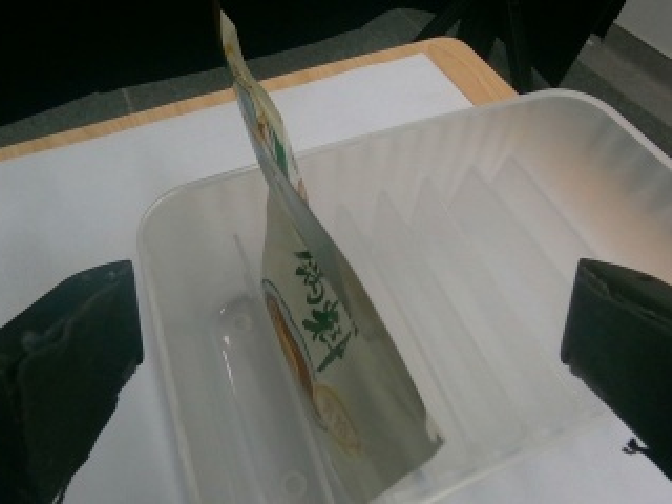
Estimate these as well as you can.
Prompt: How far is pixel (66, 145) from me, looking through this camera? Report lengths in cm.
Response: 32.4 centimetres.

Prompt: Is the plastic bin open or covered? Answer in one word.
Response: Open

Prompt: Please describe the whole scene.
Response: A pale packet with green writing stands in a translucent plastic bin, between two dark gripper fingers at the left and right edges. The bin sits on a white surface with a light wooden edge behind it. The background beyond is mostly dark, with a grey floor partly visible.

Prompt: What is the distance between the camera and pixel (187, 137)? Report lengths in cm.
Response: 33.3 centimetres.

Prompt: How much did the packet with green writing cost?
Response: The photo doesn't show a price, so I can't tell what it cost.

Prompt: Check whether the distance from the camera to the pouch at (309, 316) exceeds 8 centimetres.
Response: Yes.

